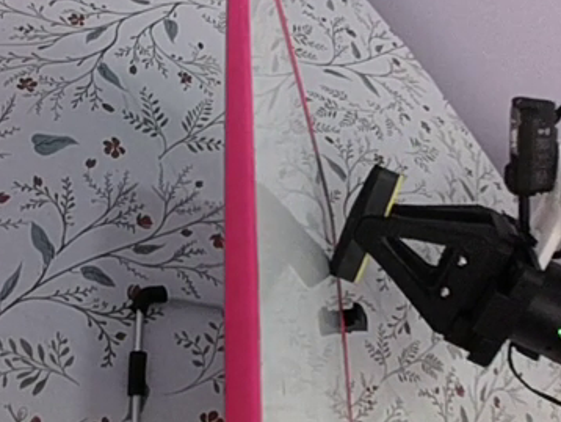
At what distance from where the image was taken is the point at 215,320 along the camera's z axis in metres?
0.344

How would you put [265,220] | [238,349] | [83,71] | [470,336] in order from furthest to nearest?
[83,71] → [470,336] → [265,220] → [238,349]

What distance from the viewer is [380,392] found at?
389mm

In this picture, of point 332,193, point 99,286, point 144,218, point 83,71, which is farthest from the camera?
point 332,193

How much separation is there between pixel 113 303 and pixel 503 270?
0.748 feet

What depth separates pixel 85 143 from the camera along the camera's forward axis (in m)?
0.354

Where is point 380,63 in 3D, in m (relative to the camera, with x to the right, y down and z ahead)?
(0.125, -0.182, 0.640)

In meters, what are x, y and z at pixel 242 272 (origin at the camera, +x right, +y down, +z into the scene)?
(-0.007, 0.012, 0.100)

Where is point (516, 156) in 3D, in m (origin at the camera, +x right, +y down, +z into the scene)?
(0.131, -0.030, 0.276)

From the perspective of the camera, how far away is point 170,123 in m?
0.405

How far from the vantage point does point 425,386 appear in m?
0.418

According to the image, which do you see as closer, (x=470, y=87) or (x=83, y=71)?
(x=83, y=71)

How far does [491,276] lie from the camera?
27.7cm

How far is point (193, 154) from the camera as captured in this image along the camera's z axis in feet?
1.323

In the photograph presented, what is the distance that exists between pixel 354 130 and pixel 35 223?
33.5cm

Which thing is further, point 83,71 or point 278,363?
point 83,71

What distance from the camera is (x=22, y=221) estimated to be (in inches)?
11.84

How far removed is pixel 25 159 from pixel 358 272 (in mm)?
224

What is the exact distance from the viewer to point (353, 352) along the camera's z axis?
1.295ft

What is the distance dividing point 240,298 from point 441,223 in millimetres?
218

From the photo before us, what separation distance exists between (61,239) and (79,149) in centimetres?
7.1

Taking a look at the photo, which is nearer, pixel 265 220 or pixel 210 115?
pixel 265 220

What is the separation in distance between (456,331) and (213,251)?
0.568ft
